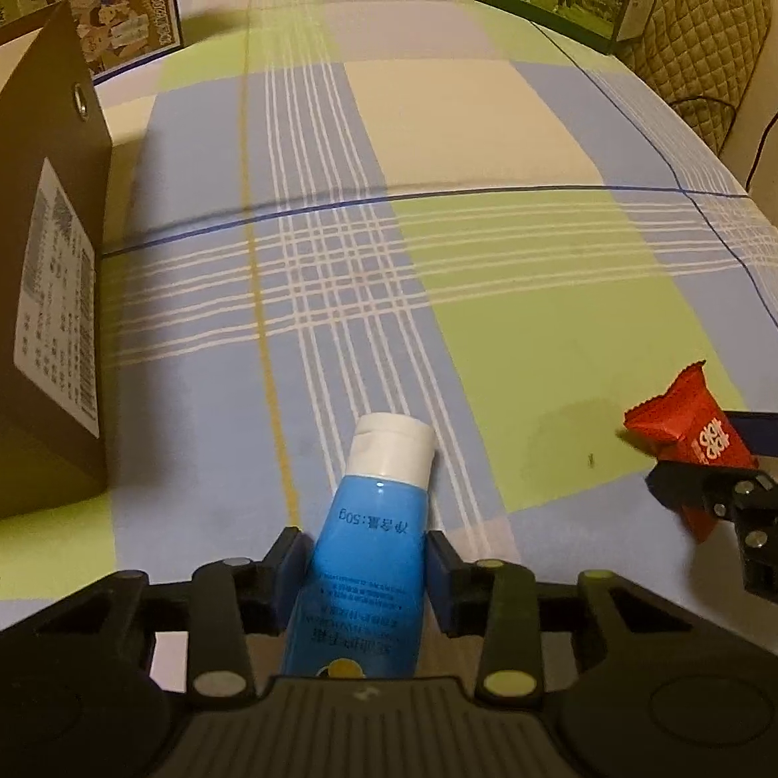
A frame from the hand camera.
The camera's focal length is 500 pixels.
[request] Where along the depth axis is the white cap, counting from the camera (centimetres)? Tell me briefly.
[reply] Roughly 15.4 cm from the viewpoint.
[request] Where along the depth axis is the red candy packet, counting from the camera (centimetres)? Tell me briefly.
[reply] Roughly 16.5 cm from the viewpoint.
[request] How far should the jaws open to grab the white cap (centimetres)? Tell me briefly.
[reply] Best guess: 2.7 cm.
